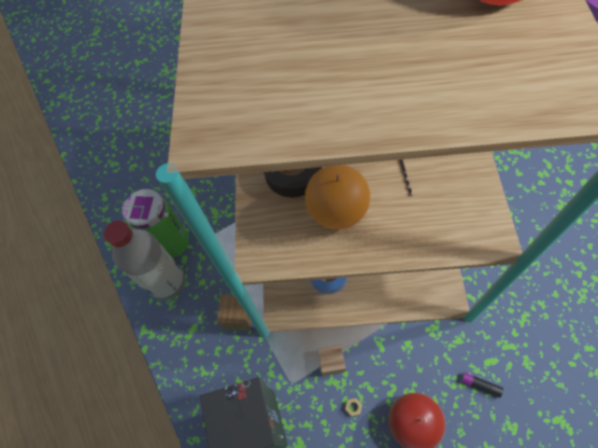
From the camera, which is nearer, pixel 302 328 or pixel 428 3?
pixel 428 3

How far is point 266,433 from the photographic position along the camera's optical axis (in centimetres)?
45.9

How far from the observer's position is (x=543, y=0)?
319 millimetres

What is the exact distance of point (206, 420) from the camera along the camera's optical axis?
46.9 cm

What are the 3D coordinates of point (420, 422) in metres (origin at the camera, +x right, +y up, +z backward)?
(0.140, -0.229, -0.521)

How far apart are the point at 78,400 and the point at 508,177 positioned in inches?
51.01

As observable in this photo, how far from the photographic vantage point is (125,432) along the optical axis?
127.3 cm

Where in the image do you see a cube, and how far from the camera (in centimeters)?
[332,360], 58.8 centimeters

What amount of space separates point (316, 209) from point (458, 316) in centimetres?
31.1

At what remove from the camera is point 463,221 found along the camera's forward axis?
0.468 metres

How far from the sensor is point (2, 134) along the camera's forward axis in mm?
1816

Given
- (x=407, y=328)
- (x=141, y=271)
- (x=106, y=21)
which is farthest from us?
(x=106, y=21)

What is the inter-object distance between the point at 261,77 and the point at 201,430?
0.479 meters

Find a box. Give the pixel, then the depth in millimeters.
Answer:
(243, 416), 468 millimeters

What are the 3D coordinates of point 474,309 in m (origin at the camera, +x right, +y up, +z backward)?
(0.228, -0.111, -0.587)

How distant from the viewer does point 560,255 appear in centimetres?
66.3

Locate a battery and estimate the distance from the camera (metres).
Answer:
(482,385), 0.578 metres

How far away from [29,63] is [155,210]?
586mm

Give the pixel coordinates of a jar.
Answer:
(156, 220)

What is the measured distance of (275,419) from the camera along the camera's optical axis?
1.701ft

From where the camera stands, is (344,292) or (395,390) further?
(344,292)
